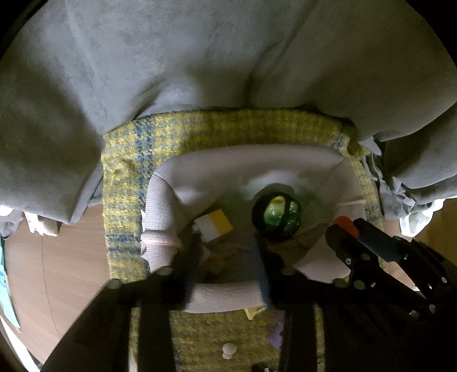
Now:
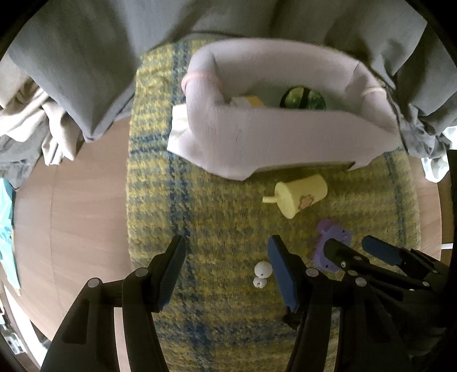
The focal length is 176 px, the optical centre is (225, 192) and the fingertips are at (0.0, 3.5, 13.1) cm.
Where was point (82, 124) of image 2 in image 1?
[58, 218]
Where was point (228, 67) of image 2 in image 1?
[187, 199]
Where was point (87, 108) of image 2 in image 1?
[58, 208]
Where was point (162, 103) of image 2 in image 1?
[130, 199]
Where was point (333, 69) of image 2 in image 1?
[310, 169]
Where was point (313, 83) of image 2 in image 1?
[285, 182]
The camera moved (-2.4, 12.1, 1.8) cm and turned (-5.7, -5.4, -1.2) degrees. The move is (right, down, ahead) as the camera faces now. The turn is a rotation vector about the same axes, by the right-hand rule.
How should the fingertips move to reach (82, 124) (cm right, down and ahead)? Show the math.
Match in image 1: (58, 218)
Lens distortion: too large to triangulate
Estimated depth ≈ 19.0 cm
Right of the camera ≈ -22.1 cm
Down from the camera ≈ -10.4 cm
Offset = (right, down, depth) - fingertips = (-22.1, -10.4, 19.0) - (0.0, 3.5, 13.1) = (-22.1, -13.9, 5.9) cm
Between the fingers? no
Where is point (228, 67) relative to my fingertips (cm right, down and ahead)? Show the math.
Match in image 1: (187, 199)
Lens distortion: too large to triangulate
Estimated depth ≈ 15.1 cm
Right of the camera ≈ 0.3 cm
Down from the camera ≈ -13.1 cm
Offset = (right, down, depth) - fingertips = (0.3, -13.1, 15.1) - (0.0, 3.5, 13.1) = (0.3, -16.6, 2.0) cm
Between the fingers? no
